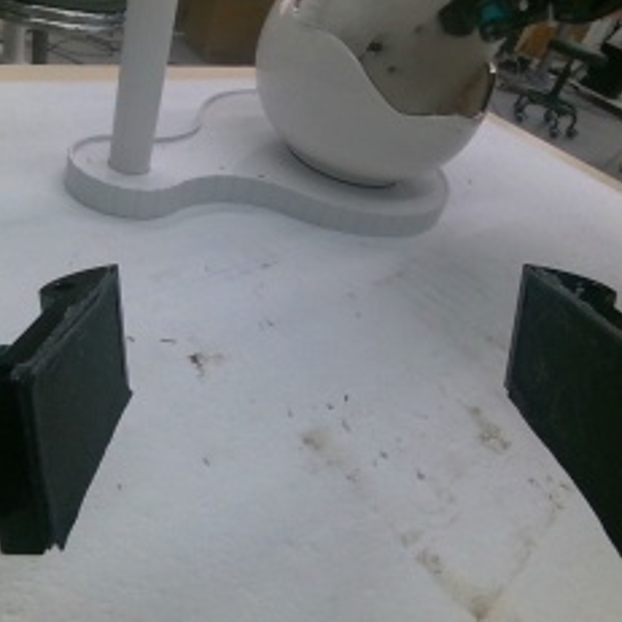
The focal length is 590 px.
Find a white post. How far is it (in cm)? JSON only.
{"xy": [138, 119], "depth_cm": 27.2}
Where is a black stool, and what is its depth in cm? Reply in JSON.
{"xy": [534, 98], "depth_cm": 338.1}
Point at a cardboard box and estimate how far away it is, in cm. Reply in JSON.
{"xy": [214, 12], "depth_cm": 249.0}
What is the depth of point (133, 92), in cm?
26.4
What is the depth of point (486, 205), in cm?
41.9
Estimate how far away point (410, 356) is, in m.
0.254
